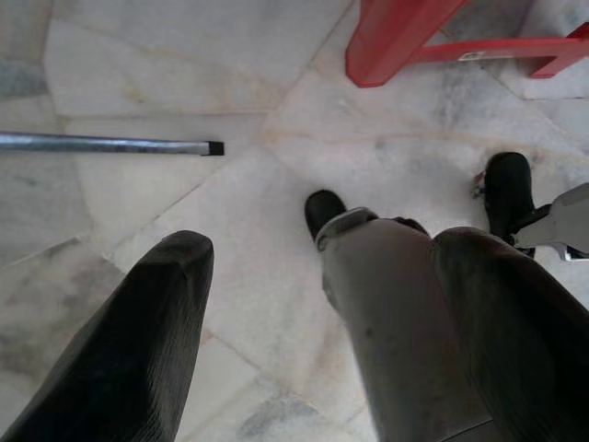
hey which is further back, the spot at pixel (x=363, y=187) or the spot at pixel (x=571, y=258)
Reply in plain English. That's the spot at pixel (x=363, y=187).
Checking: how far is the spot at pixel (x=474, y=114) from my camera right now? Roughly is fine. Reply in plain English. About 60 centimeters from the camera.
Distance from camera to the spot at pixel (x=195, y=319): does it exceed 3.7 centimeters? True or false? True.
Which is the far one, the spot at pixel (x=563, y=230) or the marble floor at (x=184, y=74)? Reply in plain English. The farther one is the marble floor at (x=184, y=74).
